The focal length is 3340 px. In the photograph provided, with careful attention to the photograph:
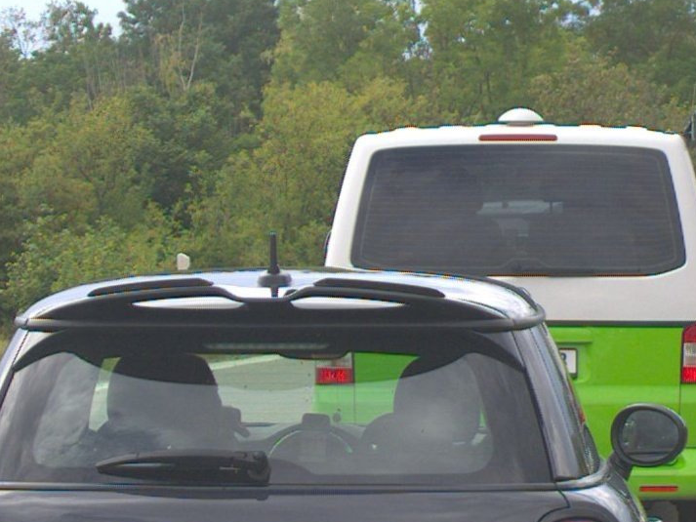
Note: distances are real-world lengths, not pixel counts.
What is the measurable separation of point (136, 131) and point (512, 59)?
910cm

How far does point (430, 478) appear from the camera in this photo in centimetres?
653

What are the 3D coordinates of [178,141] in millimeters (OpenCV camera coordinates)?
(-3898, -2716, 76926)

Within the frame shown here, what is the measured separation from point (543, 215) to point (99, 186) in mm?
50476

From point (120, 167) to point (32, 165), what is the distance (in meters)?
7.37

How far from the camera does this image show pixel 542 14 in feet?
250

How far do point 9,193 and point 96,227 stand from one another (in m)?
4.29

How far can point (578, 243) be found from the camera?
16.8 metres

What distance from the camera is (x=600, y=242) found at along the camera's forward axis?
16666mm

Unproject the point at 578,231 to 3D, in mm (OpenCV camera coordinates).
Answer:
(1158, -145, 16791)

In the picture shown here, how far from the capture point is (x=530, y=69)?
78827 millimetres

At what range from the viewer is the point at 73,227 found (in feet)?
192

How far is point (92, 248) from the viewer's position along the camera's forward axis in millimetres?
58538

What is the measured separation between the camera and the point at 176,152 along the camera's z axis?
254 ft

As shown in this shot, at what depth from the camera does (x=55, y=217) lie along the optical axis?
206 feet

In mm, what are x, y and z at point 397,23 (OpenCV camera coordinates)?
(1141, -5433, 77209)
